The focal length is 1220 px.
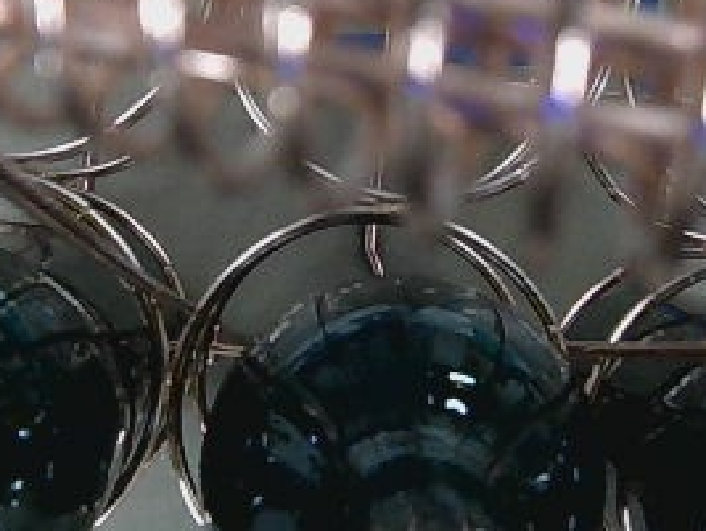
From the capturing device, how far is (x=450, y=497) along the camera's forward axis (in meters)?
0.159

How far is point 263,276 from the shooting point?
1.197 feet

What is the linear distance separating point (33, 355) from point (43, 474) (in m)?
0.019

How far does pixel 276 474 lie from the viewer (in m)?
0.201

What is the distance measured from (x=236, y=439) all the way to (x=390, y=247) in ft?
0.534

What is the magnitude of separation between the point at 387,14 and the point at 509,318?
61 mm

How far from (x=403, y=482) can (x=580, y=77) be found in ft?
0.215

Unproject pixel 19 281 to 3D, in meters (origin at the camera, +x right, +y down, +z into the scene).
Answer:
(-0.057, 0.003, 0.212)

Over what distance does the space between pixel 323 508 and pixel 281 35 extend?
7.7 centimetres

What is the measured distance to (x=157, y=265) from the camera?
36.4cm

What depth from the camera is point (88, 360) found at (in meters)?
0.215

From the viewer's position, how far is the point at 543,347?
21.3 centimetres

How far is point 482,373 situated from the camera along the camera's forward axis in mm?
199

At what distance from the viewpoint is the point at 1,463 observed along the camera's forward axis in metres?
0.193

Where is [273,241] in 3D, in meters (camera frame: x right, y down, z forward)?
(-0.024, -0.007, 0.364)

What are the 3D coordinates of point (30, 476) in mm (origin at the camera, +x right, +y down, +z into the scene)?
(-52, 34, 198)

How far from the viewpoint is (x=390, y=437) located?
187mm
